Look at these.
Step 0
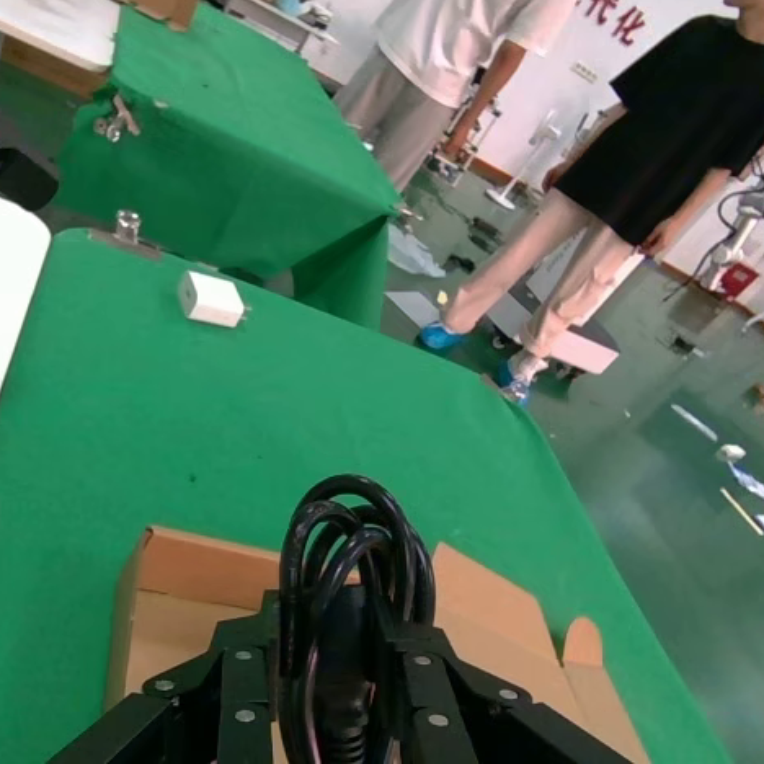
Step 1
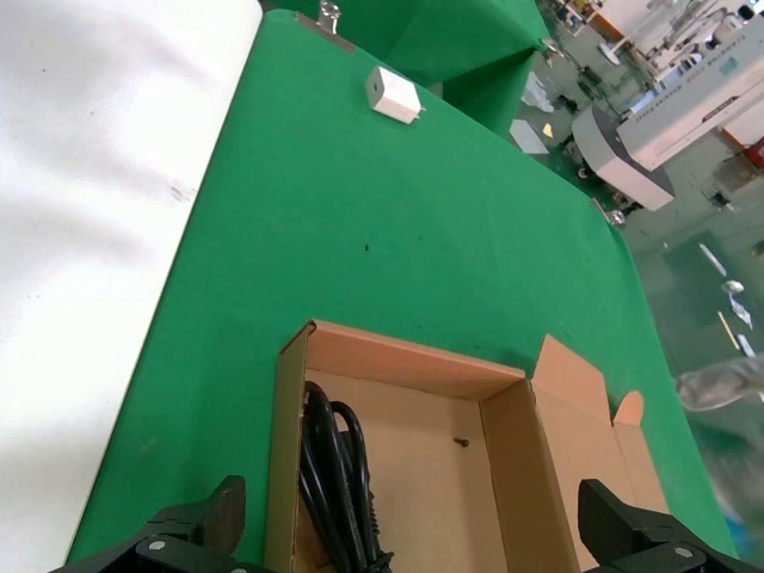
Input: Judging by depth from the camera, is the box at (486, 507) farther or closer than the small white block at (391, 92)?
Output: closer
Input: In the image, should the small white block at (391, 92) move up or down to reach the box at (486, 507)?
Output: down
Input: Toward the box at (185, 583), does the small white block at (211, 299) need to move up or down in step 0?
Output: down
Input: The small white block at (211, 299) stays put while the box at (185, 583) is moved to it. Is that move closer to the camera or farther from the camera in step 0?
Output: farther
